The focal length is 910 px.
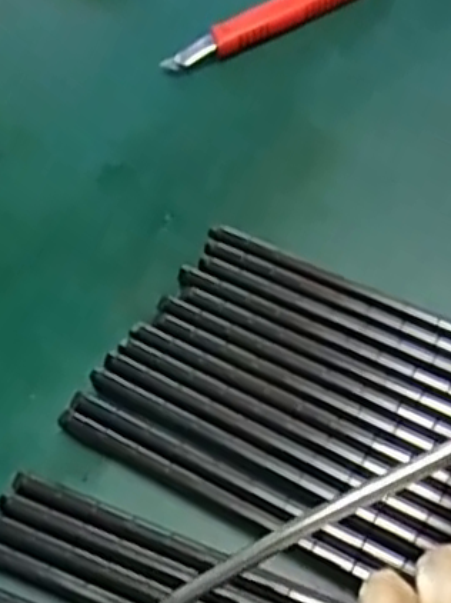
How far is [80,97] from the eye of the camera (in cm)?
45.7

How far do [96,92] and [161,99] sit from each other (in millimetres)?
38

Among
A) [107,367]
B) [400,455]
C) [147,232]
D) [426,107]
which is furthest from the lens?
[426,107]

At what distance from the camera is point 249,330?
0.34m

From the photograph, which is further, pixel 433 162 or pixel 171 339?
pixel 433 162

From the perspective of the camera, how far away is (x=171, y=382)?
1.096ft

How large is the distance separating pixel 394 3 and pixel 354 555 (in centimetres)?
30.9

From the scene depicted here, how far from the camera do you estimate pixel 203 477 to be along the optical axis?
311mm

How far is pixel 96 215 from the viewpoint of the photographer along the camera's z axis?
39.9 cm

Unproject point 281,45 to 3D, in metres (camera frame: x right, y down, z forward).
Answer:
(0.028, -0.130, 0.455)

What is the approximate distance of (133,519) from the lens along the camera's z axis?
305mm

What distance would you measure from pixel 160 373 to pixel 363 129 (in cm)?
15.9

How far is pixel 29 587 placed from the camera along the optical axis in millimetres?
294

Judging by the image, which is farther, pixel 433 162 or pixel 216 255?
pixel 433 162

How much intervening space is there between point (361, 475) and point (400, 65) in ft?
0.76

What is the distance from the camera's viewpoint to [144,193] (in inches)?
15.88

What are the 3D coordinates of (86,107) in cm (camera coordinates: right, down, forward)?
(-6.9, -9.6, 45.0)

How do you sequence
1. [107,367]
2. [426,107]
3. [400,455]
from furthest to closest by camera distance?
1. [426,107]
2. [107,367]
3. [400,455]

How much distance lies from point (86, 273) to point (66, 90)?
132 mm

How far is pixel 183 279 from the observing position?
1.200 ft

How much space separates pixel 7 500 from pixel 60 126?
0.657ft

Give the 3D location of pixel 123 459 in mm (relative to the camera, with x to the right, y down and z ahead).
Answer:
(-35, 54, 320)

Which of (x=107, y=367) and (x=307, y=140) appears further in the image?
(x=307, y=140)
